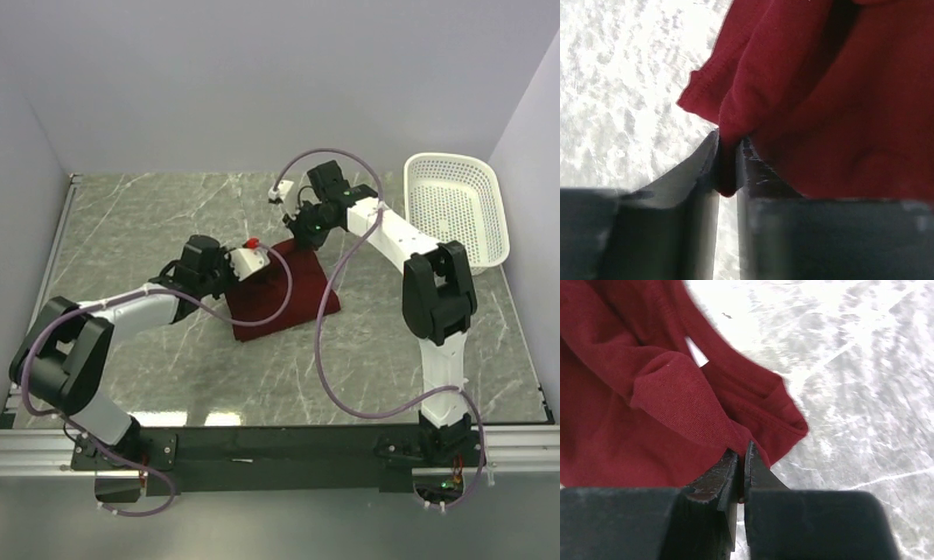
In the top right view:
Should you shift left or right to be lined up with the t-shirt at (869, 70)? Right
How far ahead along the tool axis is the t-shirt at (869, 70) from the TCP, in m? 0.036 metres
